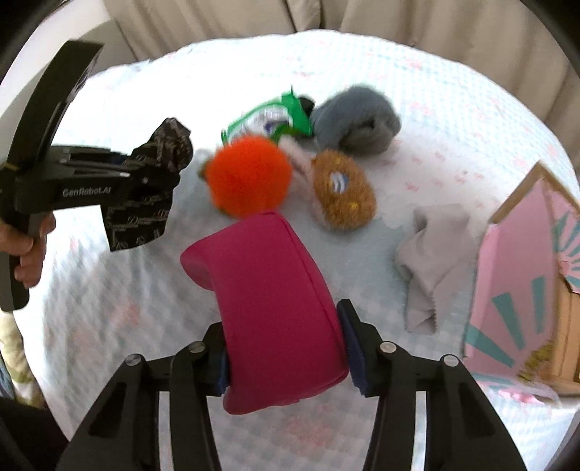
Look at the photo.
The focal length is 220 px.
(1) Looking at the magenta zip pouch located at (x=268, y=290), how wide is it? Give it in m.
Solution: Roughly 0.051 metres.
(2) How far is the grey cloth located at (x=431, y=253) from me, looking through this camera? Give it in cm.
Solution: It's about 16.2 centimetres away.
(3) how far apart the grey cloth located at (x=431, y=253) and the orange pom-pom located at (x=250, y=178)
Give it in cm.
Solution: I'd say 16.0 centimetres.
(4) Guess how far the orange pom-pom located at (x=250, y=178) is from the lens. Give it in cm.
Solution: It's about 16.3 centimetres away.
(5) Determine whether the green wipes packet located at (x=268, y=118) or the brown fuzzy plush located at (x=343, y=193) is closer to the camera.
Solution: Going with the brown fuzzy plush.
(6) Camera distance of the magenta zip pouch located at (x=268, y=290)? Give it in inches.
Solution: Roughly 3.8 inches.
